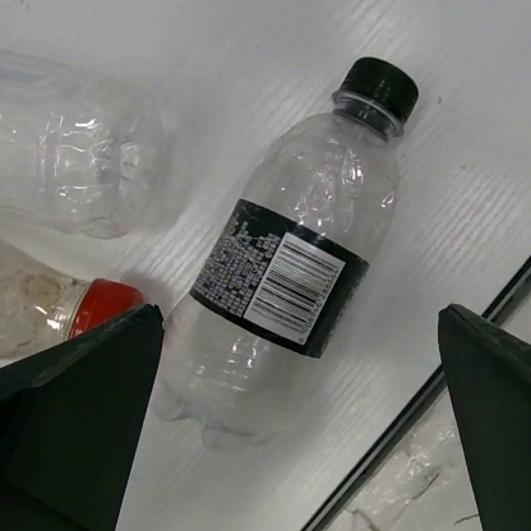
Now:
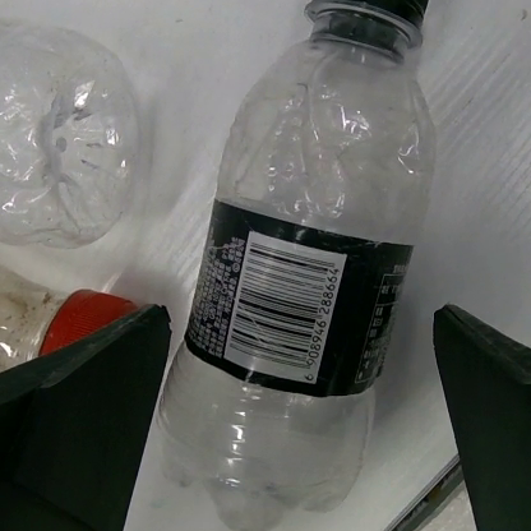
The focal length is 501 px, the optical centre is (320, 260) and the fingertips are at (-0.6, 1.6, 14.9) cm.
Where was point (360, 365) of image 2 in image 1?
[326, 339]
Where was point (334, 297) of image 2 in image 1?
[330, 289]
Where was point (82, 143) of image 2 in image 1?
[122, 162]
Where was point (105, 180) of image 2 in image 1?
[134, 191]
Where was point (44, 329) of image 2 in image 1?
[76, 304]
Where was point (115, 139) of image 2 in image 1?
[145, 161]
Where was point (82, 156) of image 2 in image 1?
[121, 171]
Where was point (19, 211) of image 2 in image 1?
[86, 201]
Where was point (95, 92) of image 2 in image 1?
[139, 125]
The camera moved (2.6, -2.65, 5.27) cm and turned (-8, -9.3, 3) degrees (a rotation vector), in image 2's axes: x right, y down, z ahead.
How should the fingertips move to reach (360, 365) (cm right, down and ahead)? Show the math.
Match in image 1: (326, 339)
Lens distortion: small
With the camera's turn undone = (326, 339) rotated by (8, 9.3, -3) degrees = (410, 266)
Disparity in y = 266 - 365 = -99 px
Pixels from centre = 266 - 260 = 6 px
Depth = (focal length * move down - pixels from centre * move ahead) / disparity = (501 * (-2.65) - 6 * 5.27) / (-99) = (-1327.65 - 31.62) / (-99) = -1359.27 / (-99) = 13.7 cm
Right of the camera = (x - centre x) * depth / focal length = (360 - 320) * 13.7 / 501 = 1.1 cm
Down from the camera = (y - centre y) * depth / focal length = (365 - 260) * 13.7 / 501 = 2.9 cm
From the fingertips = (right, down, depth) - fingertips = (1.1, 2.9, 13.7) - (-0.6, 1.6, 14.9) = (1.7, 1.3, -1.2) cm
Between the fingers? yes
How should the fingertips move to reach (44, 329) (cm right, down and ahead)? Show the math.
Match in image 1: (76, 304)
Lens distortion: small
With the camera's turn undone = (76, 304) rotated by (8, 9.3, -3) degrees = (171, 243)
Disparity in x = 171 - 44 = 127 px
Pixels from centre = 171 - 320 = -149 px
Depth = (focal length * move right - pixels from centre * move ahead) / disparity = (501 * 2.6 - (-149) * 5.27) / 127 = (1302.6 - (-785.23)) / 127 = 2087.83 / 127 = 16.4 cm
Right of the camera = (x - centre x) * depth / focal length = (44 - 320) * 16.4 / 501 = -9.0 cm
Down from the camera = (y - centre y) * depth / focal length = (329 - 260) * 16.4 / 501 = 2.3 cm
From the fingertips = (right, down, depth) - fingertips = (-9.0, 2.3, 16.4) - (-0.6, 1.6, 14.9) = (-8.4, 0.7, 1.5) cm
Between the fingers? no
